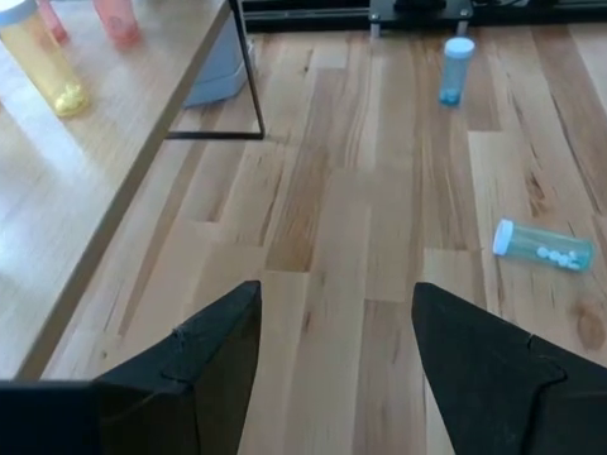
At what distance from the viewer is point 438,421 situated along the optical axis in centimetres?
25.1

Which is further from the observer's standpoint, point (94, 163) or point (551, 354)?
point (94, 163)

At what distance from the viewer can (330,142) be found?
0.417 meters

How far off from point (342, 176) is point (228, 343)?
32.6 centimetres

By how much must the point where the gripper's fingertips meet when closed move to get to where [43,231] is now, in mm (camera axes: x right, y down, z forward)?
(-130, -18, 78)

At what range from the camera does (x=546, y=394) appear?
5.7 centimetres

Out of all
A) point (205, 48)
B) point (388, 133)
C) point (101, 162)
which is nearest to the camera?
point (101, 162)

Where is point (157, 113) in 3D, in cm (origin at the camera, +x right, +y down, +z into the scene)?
(-8.3, -6.5, 23.3)

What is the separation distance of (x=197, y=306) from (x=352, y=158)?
19.9 cm

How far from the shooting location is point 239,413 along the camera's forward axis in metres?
0.082

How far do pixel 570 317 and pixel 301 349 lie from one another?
0.619ft

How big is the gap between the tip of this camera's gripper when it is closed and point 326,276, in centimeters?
21.5

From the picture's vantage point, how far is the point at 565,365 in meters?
0.064

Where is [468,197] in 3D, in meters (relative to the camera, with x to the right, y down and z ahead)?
(0.143, -0.026, 0.353)

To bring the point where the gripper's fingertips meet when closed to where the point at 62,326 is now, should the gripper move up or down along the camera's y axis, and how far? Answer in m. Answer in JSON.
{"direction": "down", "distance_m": 0.020}

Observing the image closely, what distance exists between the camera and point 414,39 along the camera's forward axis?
512 millimetres

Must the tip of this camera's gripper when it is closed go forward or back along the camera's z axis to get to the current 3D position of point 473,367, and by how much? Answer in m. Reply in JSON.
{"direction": "back", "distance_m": 0.033}

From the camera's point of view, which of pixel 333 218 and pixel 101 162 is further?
pixel 333 218

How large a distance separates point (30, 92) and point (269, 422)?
26.2 cm

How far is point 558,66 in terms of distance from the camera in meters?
0.448

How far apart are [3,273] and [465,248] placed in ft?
0.975

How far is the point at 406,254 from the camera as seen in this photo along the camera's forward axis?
325mm

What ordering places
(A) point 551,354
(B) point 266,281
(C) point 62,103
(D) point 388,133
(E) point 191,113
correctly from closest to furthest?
(A) point 551,354
(C) point 62,103
(B) point 266,281
(D) point 388,133
(E) point 191,113

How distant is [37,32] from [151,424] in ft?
0.787

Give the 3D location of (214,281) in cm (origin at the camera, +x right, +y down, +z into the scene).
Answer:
(-7.2, 4.4, 33.2)

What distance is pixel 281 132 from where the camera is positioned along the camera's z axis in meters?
0.435

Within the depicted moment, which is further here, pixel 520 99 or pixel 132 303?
pixel 520 99
